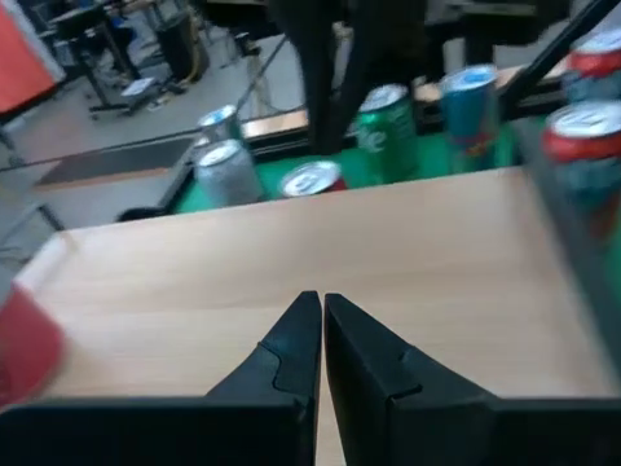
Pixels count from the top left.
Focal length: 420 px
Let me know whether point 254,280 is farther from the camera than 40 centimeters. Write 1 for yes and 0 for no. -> 0
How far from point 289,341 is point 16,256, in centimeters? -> 298.9 centimeters
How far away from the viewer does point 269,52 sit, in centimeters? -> 365.5 centimeters
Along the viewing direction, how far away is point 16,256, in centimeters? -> 244.9 centimeters
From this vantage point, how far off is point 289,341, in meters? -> 0.075 meters
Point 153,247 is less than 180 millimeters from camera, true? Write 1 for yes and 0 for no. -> 0
